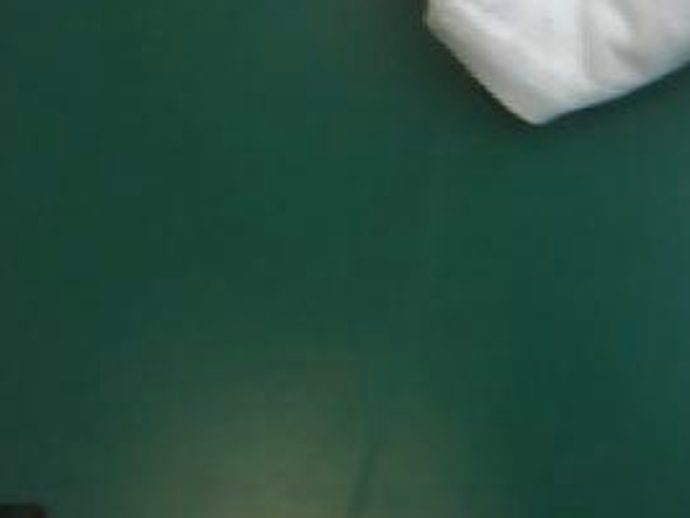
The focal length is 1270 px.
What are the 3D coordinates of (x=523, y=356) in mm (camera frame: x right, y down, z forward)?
(49, 27, 345)

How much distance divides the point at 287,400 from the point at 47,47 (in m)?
0.143

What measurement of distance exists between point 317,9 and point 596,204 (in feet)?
0.350

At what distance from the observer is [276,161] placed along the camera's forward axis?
381 millimetres

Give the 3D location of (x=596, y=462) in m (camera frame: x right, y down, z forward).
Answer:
(0.066, 0.054, 0.333)

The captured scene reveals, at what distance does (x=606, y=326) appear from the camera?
1.115 ft

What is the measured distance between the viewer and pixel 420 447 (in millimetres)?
349

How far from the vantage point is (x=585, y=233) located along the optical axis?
1.138 ft

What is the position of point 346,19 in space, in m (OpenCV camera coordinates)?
(0.001, -0.072, 0.384)

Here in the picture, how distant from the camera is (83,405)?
15.13 inches

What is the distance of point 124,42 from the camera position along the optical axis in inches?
16.01

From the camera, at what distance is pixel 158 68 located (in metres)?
0.401

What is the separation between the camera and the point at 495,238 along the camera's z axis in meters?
0.355

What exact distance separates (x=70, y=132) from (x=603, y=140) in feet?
0.549

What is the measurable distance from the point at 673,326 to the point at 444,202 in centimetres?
7.3

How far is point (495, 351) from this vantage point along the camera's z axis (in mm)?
348

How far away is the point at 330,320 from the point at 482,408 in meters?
0.051

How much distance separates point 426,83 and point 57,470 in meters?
0.157
